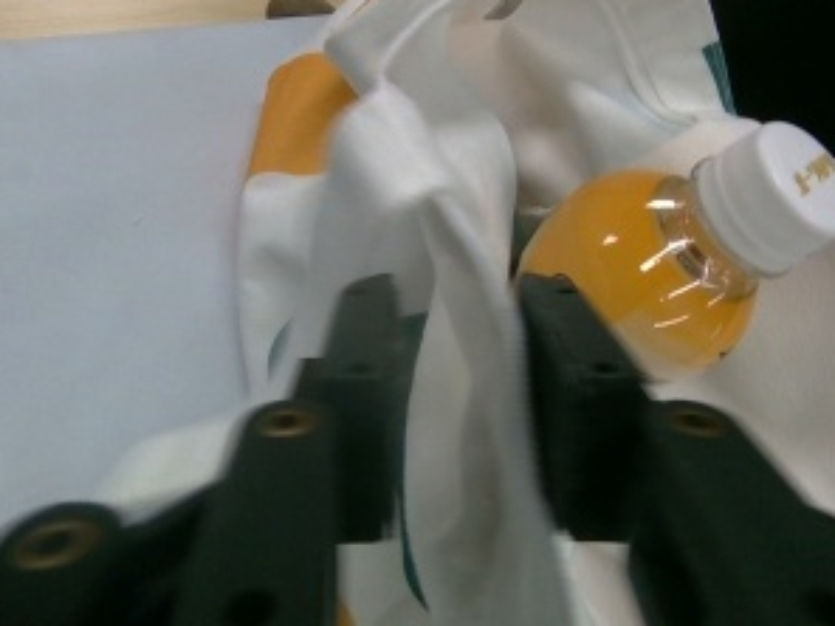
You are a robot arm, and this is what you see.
camera range to the bottle at pixel column 664, row 241 - 15 centimeters
width (the white cap) - 3 centimeters
